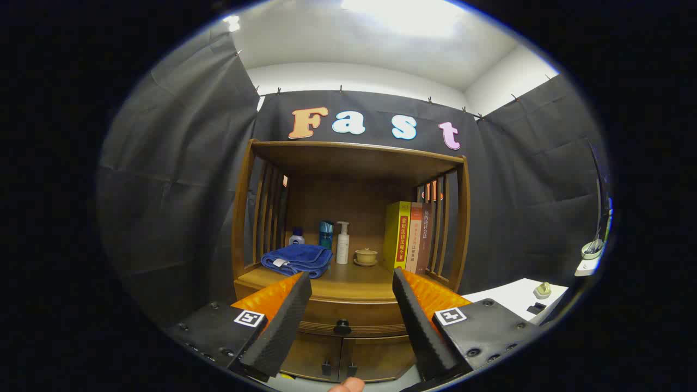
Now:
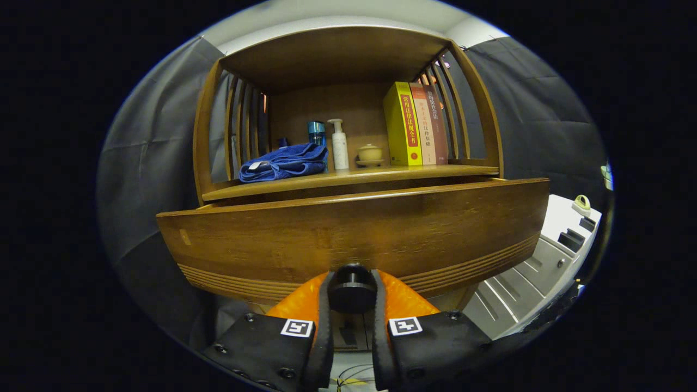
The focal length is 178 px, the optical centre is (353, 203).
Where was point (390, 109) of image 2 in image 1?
[390, 220]
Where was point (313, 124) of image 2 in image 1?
[324, 224]
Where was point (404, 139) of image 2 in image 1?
[394, 254]
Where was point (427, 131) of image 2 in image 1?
[414, 249]
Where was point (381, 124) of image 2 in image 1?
[381, 227]
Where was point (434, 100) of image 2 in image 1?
[428, 220]
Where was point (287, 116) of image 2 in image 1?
[304, 204]
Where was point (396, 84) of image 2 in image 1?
[400, 203]
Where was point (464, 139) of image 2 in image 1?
[440, 261]
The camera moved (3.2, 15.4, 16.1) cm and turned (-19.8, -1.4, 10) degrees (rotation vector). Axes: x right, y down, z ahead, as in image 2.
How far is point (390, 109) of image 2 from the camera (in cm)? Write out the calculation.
Match in image 1: (390, 220)
Lens distortion: too large to triangulate
Estimated depth ≈ 47.1 cm
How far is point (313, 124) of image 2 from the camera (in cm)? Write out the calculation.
Match in image 1: (324, 224)
Lens distortion: too large to triangulate
Estimated depth ≈ 49.1 cm
